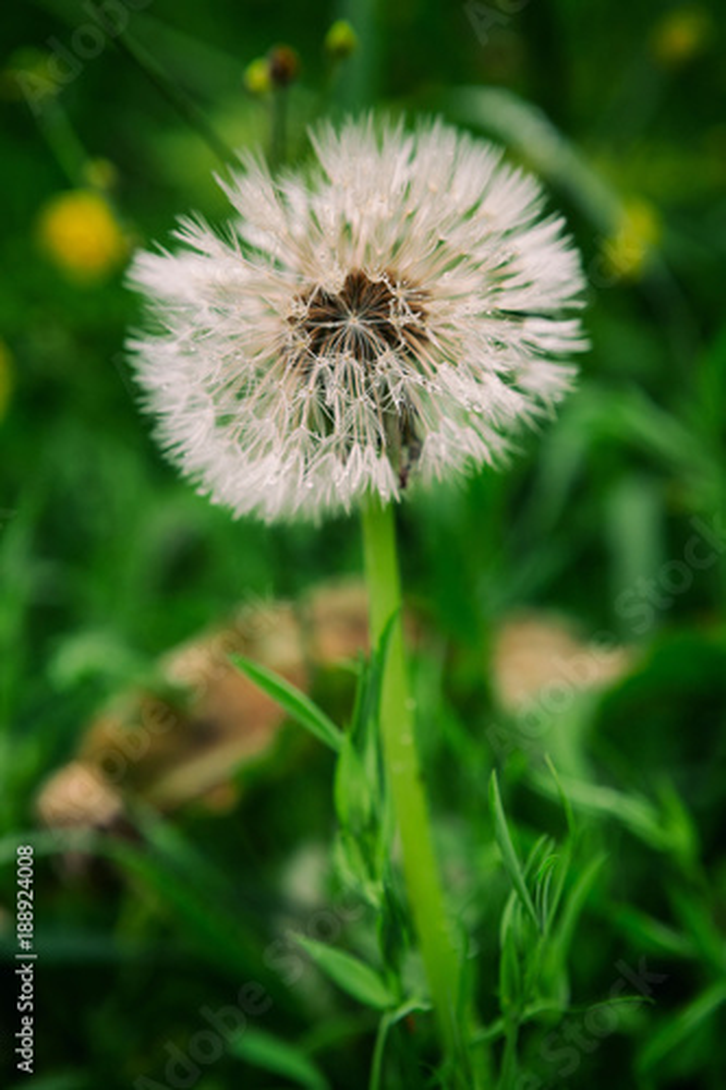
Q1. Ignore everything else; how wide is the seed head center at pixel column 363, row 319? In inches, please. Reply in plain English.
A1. Best guess: 0.5 inches.

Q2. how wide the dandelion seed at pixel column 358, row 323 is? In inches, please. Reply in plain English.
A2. Around 1.8 inches, I'd say.

